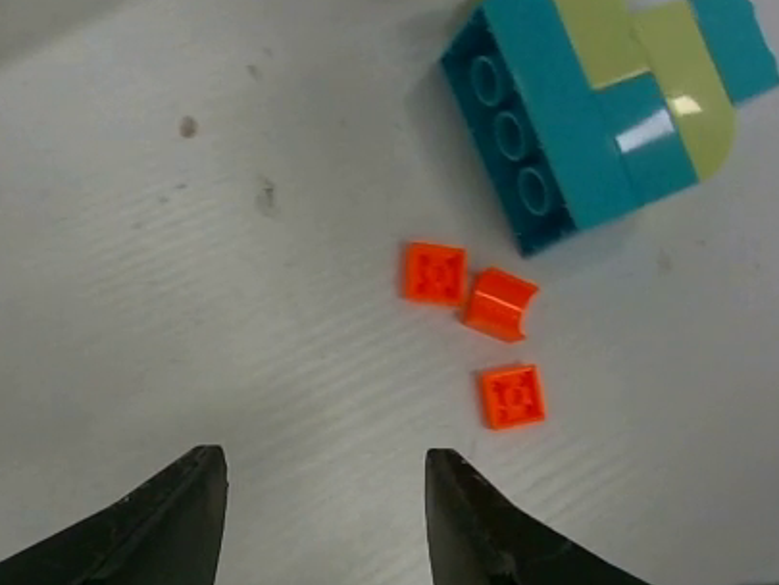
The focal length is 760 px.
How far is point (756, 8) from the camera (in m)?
0.243
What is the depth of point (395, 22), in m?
0.213
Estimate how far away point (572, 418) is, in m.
0.216
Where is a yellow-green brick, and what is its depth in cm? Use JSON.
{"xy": [681, 64], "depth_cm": 19.7}
